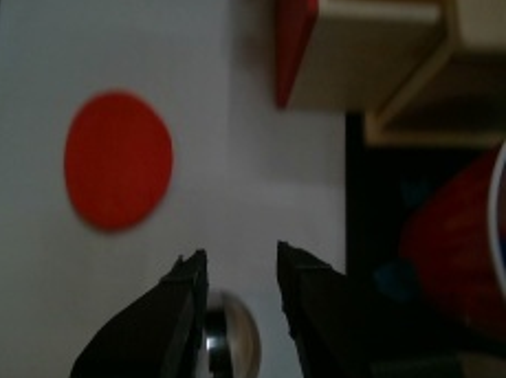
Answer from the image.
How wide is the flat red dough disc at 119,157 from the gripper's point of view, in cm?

8.0 cm

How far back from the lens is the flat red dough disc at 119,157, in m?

0.258 m

